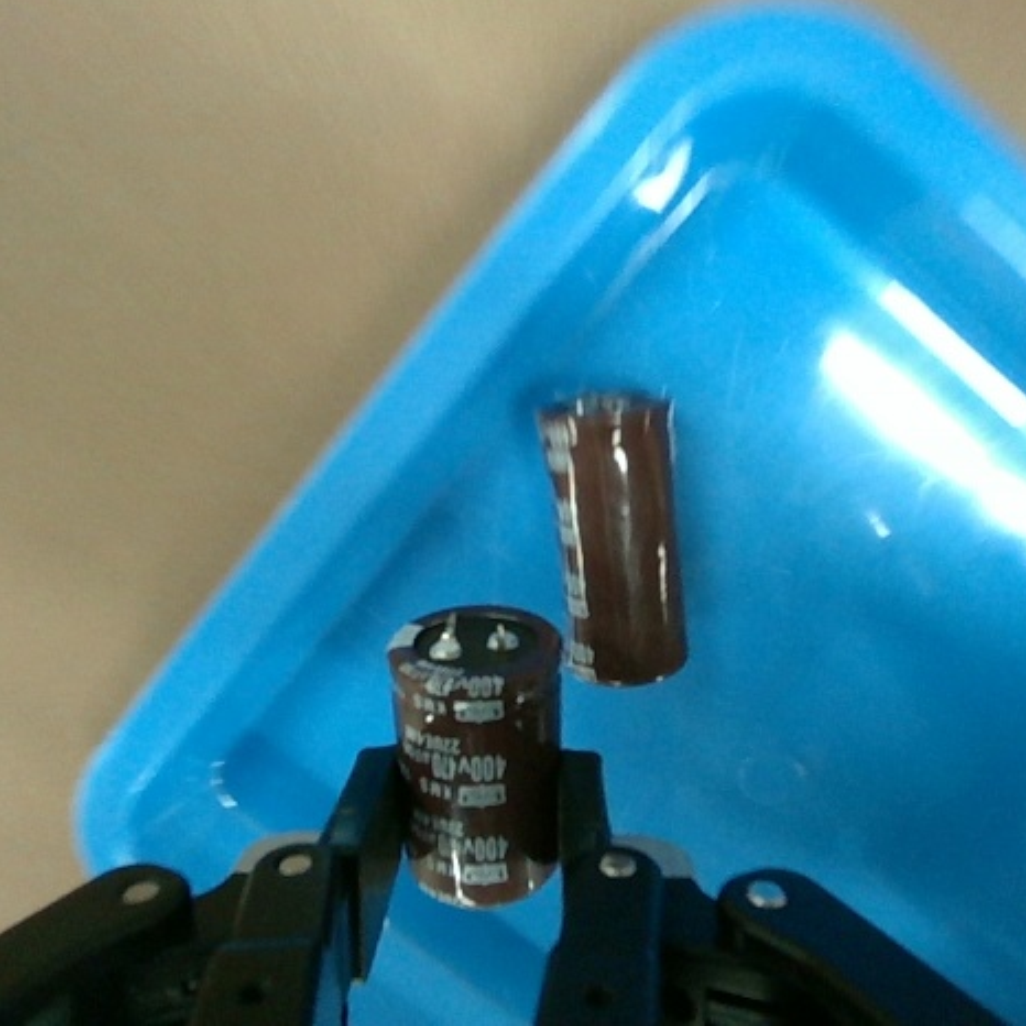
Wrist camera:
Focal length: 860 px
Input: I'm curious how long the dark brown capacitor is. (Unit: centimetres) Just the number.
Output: 5.0
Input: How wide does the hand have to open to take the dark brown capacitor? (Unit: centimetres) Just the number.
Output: 2.7
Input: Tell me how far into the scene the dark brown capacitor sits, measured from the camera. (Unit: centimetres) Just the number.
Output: 13.2
